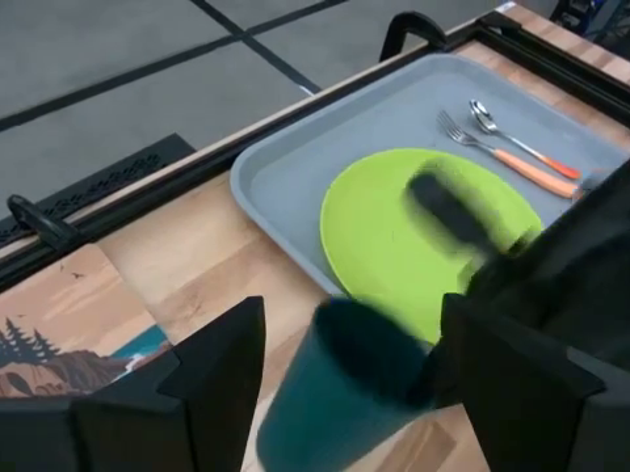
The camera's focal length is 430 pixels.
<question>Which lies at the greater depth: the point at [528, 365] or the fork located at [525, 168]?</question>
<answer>The fork located at [525, 168].</answer>
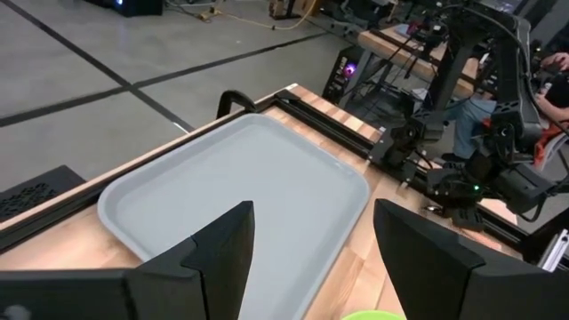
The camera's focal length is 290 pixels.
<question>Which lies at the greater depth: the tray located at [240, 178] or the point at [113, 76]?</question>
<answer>The point at [113, 76].</answer>
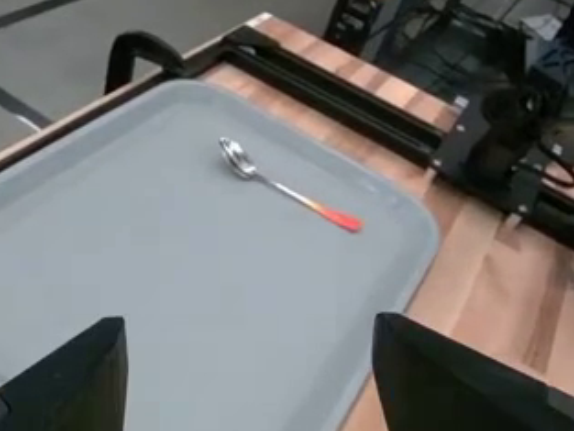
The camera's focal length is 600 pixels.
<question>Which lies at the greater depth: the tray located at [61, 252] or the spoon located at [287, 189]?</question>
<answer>The spoon.</answer>
